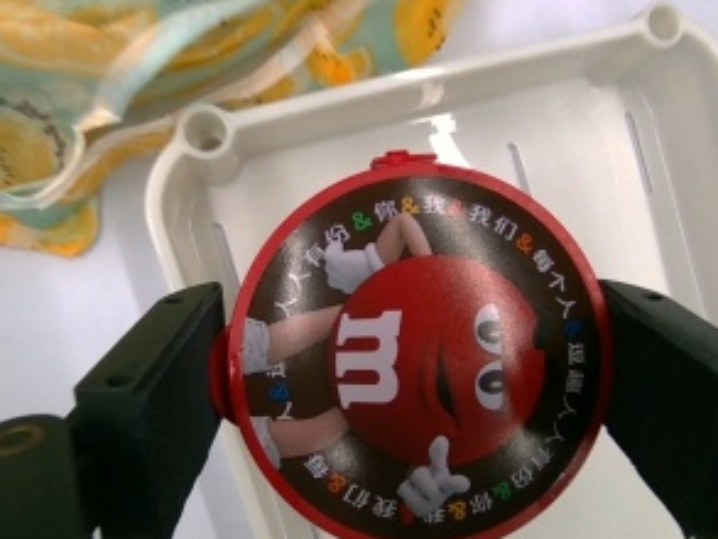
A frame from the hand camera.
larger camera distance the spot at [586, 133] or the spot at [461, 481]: spot at [586, 133]
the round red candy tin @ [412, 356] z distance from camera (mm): 85
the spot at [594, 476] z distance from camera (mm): 220
